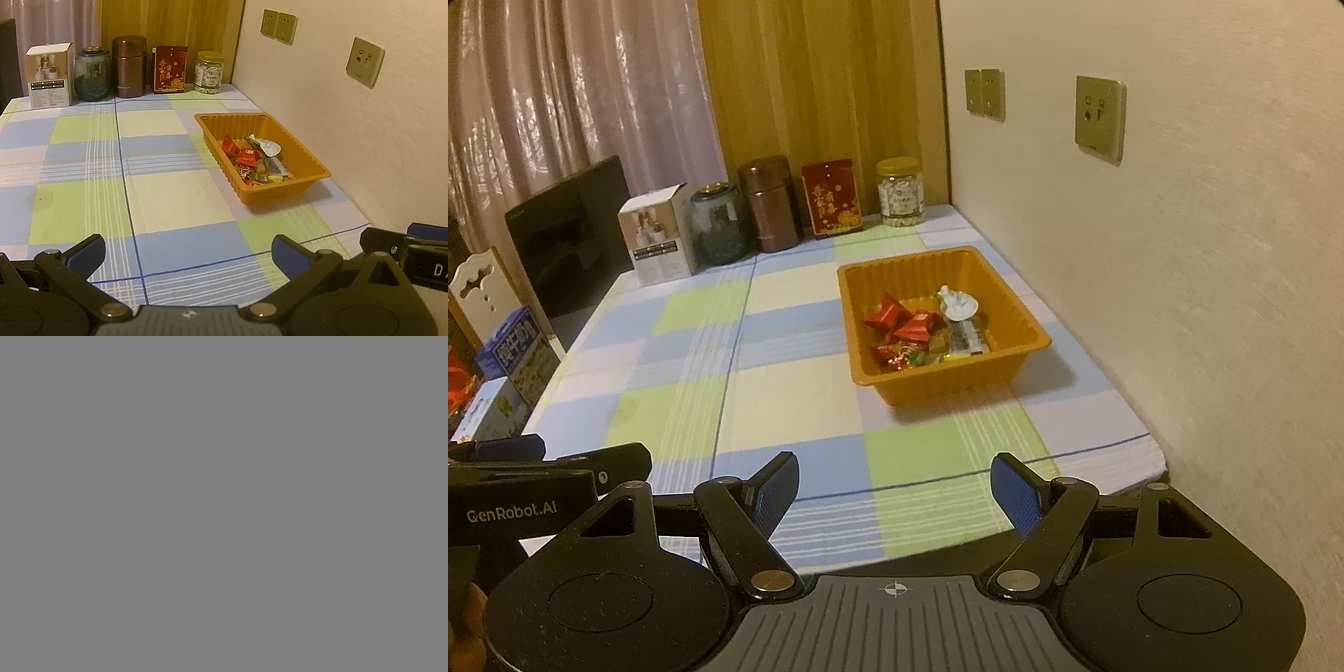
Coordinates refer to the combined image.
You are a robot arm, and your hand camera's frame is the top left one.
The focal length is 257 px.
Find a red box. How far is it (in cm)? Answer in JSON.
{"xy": [170, 69], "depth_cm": 78.2}
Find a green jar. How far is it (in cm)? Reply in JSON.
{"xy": [92, 75], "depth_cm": 70.0}
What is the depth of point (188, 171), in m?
0.53
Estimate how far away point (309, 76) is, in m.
0.58
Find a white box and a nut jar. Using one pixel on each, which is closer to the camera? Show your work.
White box: at (50, 76), depth ~ 63.6 cm
Nut jar: at (209, 73), depth ~ 82.3 cm
Compare the depths: 63.6 < 82.3
Closer to the camera: white box
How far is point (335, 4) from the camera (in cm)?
42.9
